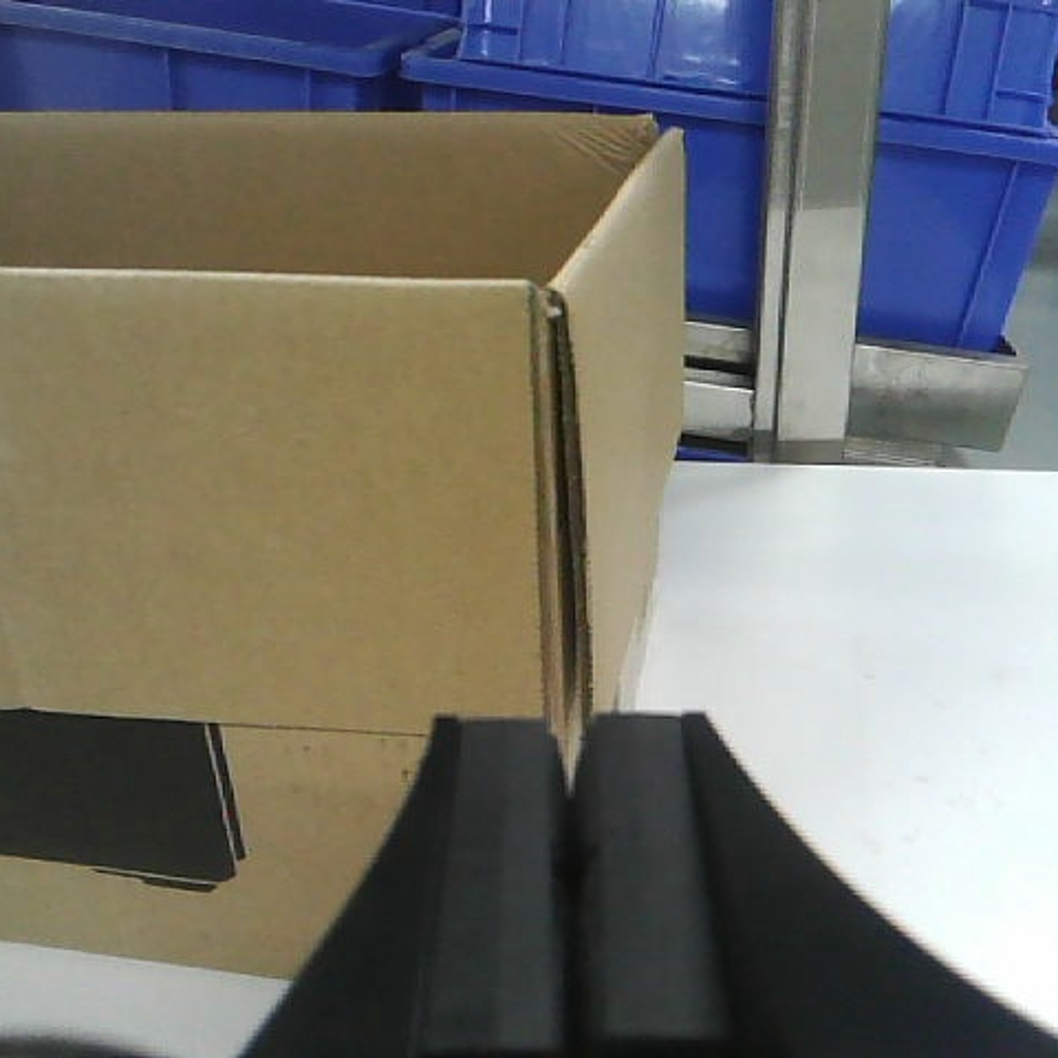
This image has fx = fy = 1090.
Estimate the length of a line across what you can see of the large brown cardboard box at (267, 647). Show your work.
Real size ≈ 37.7 cm
Endpoints: (267, 115), (267, 973)
Size in the image = 973 - 115 = 858 px
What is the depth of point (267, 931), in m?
0.38
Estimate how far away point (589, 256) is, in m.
0.29
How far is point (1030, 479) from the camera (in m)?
0.71
